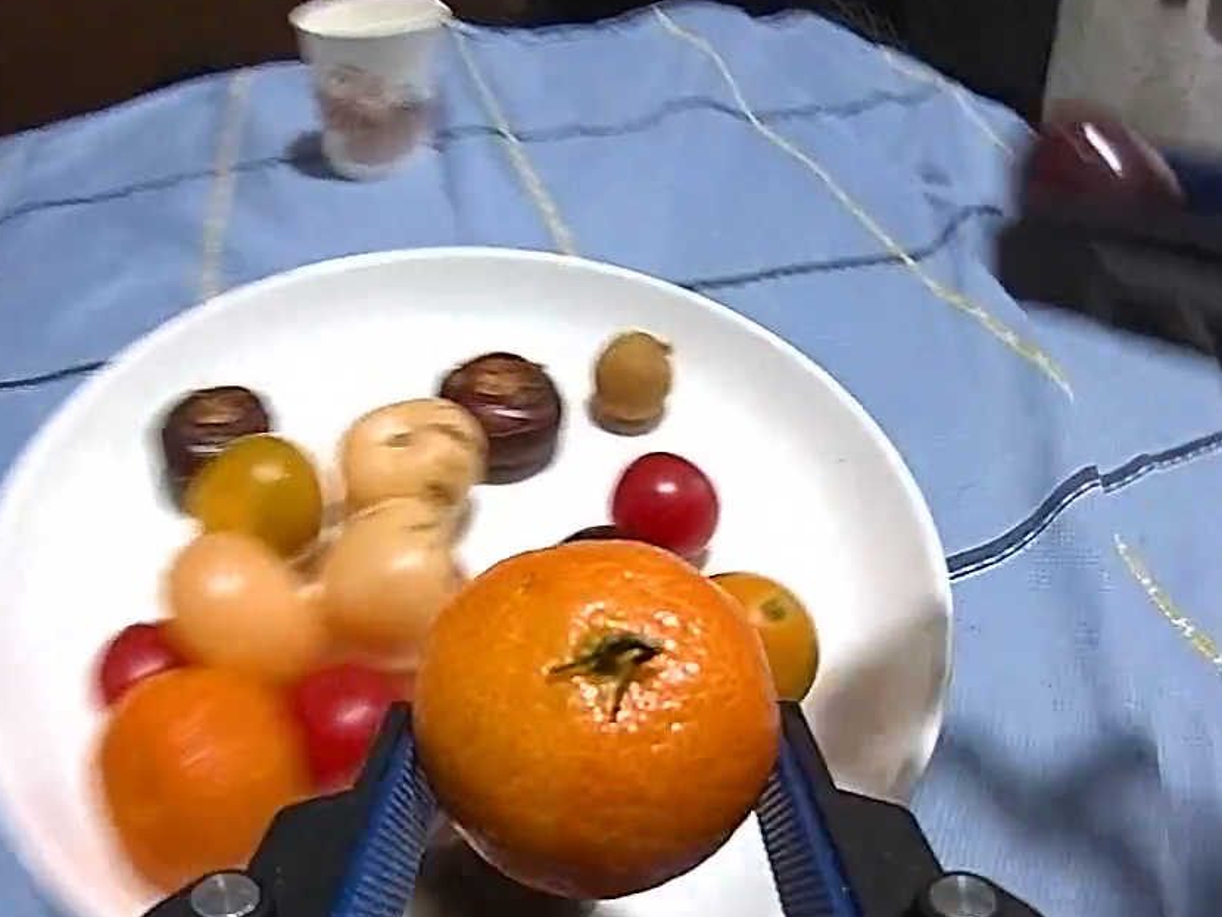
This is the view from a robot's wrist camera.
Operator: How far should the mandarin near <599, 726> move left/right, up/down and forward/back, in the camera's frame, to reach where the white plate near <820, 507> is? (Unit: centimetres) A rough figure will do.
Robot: 7 right, 2 up, 17 forward
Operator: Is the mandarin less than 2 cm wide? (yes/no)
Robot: no
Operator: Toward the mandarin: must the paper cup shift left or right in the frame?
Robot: right
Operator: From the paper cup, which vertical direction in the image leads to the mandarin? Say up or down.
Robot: down
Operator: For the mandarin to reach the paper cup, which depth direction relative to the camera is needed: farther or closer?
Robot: farther
